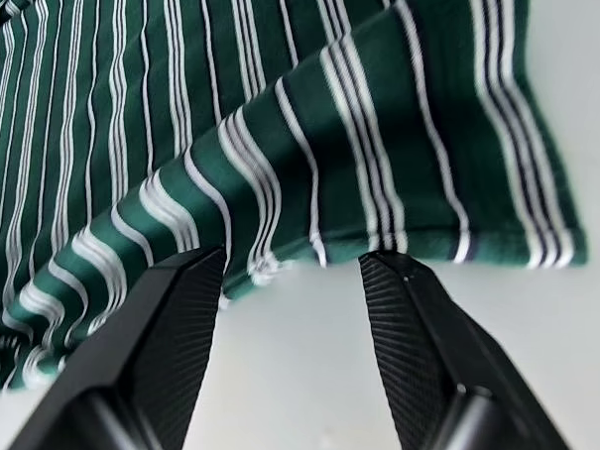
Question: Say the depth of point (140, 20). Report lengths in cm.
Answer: 19.5

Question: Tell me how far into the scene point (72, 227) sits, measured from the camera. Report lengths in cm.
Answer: 18.5

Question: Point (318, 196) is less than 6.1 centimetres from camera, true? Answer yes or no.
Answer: no

